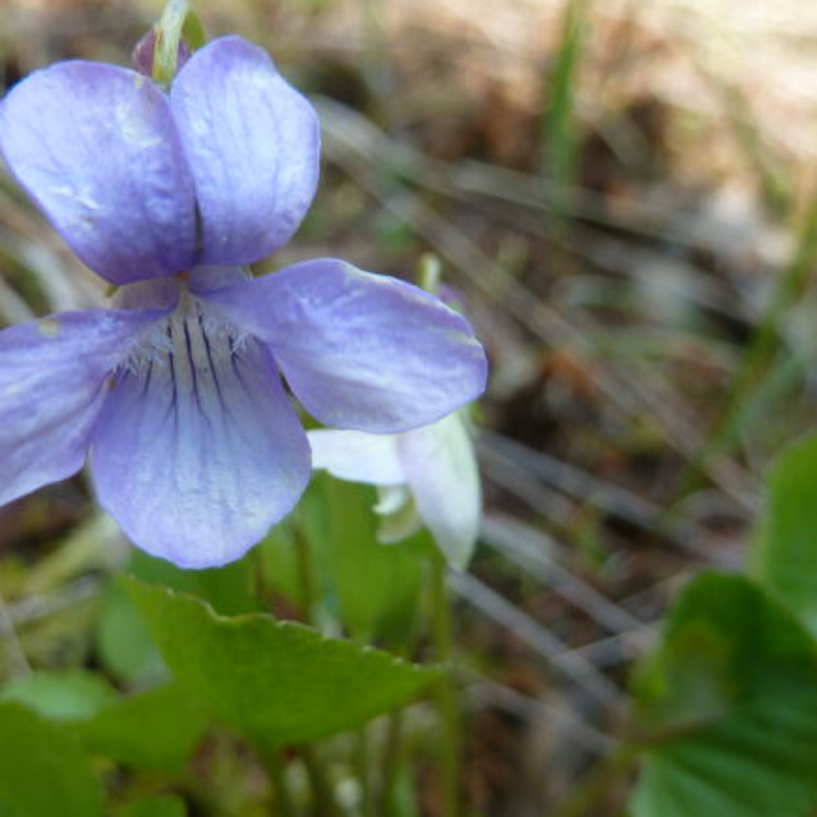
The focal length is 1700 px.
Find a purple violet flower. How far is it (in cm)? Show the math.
Position in the image: (181, 314)
Edge pixels: (119, 523), (265, 55)
Size in the image = sqrt((265 - 119)^2 + (523 - 55)^2) = 490 px
Physical size ≈ 1.9 cm
Distance from the camera = focal length * physical size / size in the image = 1700 * 1.9 / 490 = 6.6 cm
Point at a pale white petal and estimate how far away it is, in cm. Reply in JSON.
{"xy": [446, 483], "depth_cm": 7.2}
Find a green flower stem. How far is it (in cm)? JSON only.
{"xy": [449, 757], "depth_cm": 8.8}
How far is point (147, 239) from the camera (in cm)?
6.5
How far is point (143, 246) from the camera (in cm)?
6.6
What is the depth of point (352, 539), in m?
0.078
